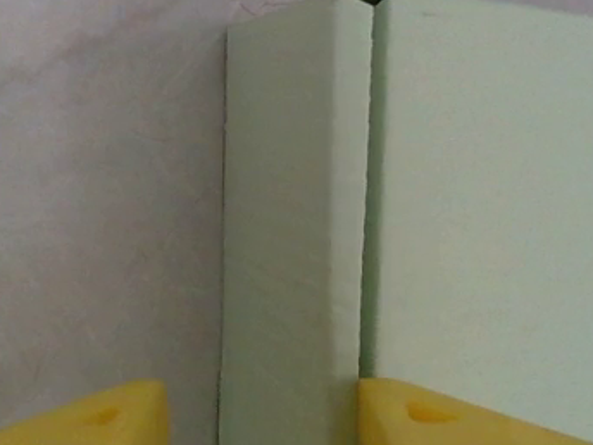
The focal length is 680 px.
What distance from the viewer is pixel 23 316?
99 millimetres

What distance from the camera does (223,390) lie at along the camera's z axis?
0.413 feet

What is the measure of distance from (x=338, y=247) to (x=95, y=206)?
0.039 m

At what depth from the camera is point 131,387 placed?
8.8 cm

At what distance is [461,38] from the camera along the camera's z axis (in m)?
0.101

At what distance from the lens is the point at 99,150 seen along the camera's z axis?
0.343ft

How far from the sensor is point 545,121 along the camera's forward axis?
0.115m

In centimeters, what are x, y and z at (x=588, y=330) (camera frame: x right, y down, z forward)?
(5.4, 2.0, 13.1)

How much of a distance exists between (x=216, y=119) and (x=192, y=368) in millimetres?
45

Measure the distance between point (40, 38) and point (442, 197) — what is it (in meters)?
0.064

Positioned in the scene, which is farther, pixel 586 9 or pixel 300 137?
pixel 586 9

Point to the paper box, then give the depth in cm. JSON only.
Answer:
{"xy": [540, 261], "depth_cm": 11.9}

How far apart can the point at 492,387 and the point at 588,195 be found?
0.038m

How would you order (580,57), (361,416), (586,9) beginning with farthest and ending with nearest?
(586,9) → (580,57) → (361,416)

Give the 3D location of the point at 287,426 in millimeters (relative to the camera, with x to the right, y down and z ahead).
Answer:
(-2, 31, 106)

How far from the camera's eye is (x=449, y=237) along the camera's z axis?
105mm

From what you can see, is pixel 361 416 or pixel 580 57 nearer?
pixel 361 416

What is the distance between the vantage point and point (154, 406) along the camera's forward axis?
8.4 cm
